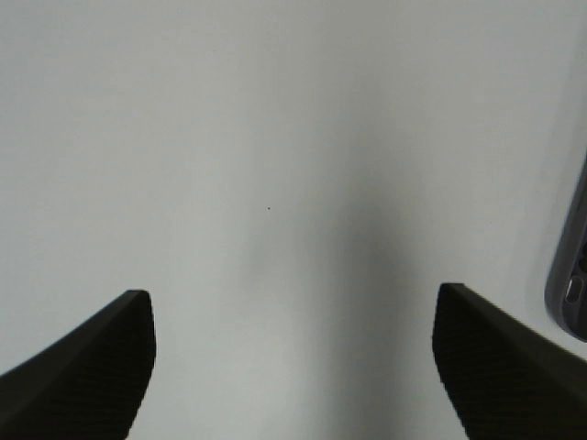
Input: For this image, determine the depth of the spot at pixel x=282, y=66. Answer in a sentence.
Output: The estimated depth of the spot at pixel x=282, y=66 from the camera is 14 in.
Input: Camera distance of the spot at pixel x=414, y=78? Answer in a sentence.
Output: The spot at pixel x=414, y=78 is at a depth of 14 in.
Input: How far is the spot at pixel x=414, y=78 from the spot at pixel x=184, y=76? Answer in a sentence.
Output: From the spot at pixel x=414, y=78 to the spot at pixel x=184, y=76 it is 7 in.
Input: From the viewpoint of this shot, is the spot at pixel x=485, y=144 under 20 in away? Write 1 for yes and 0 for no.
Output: 1
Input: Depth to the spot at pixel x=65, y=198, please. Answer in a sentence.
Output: Measured from the camera, the spot at pixel x=65, y=198 is 13 in away.
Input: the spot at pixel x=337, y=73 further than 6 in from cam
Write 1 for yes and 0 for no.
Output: 1
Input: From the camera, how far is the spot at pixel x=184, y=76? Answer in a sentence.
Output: Along the camera's viewing axis, the spot at pixel x=184, y=76 is 14 in out.
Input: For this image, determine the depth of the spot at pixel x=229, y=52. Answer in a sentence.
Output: Along the camera's viewing axis, the spot at pixel x=229, y=52 is 14 in out.
